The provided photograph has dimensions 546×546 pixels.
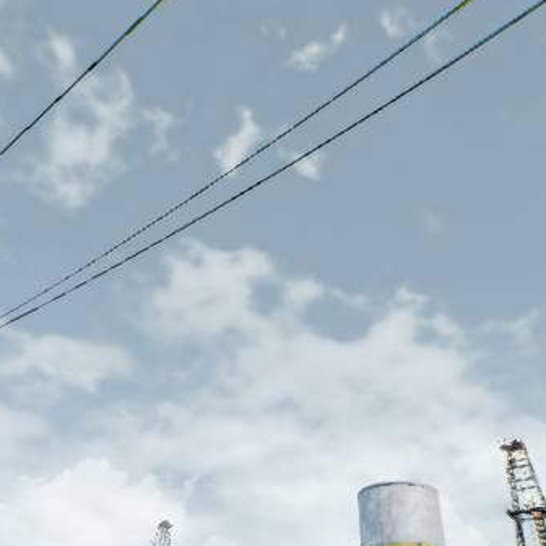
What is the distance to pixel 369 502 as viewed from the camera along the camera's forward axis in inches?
974

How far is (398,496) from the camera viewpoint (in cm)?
2417

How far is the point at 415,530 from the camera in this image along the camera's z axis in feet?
75.6

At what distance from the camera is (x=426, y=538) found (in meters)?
22.9

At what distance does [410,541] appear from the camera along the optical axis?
22663 mm

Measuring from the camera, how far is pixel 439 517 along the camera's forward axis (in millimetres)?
24259
